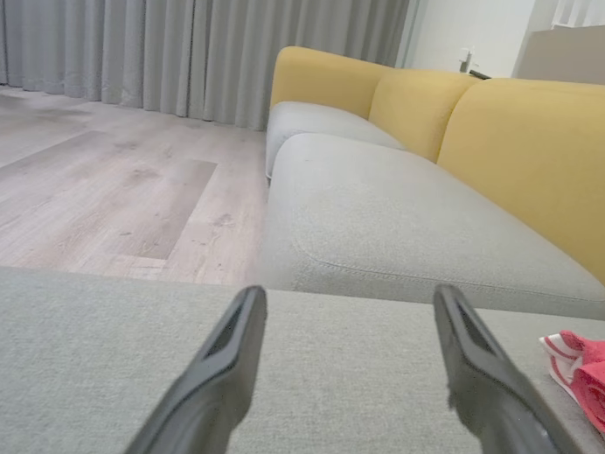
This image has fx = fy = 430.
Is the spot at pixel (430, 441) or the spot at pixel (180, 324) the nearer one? the spot at pixel (430, 441)
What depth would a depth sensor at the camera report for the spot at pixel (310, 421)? 233mm
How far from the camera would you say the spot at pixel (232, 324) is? 92mm
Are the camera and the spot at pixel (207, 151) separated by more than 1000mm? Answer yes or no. yes
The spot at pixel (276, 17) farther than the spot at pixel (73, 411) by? 3145mm
